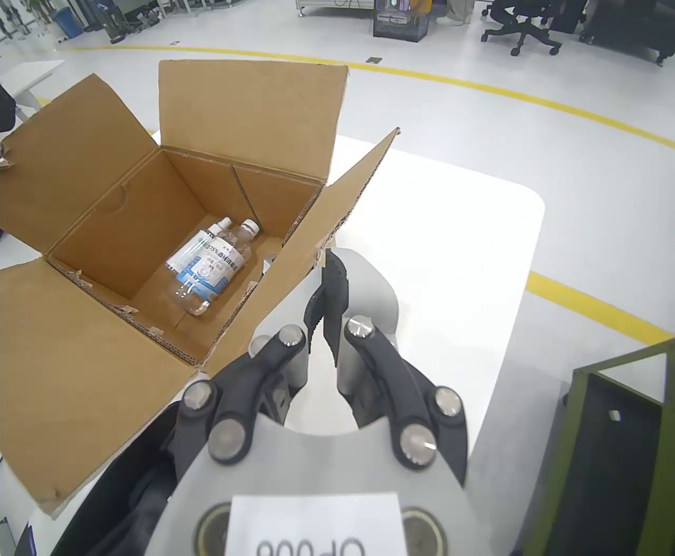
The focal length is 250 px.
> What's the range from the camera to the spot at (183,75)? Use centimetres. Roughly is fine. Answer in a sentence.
The estimated depth of the spot at (183,75) from the camera is 33 cm.
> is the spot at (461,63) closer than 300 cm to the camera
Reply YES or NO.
YES
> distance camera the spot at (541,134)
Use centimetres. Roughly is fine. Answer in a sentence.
From the viewpoint of this photo, the spot at (541,134) is 144 cm away.
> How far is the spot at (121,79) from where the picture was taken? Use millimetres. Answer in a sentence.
The distance from the camera to the spot at (121,79) is 2617 mm.
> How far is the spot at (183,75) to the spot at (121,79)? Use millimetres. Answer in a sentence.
The estimated distance from the spot at (121,79) to the spot at (183,75) is 3607 mm.
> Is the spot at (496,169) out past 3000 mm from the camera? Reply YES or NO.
NO
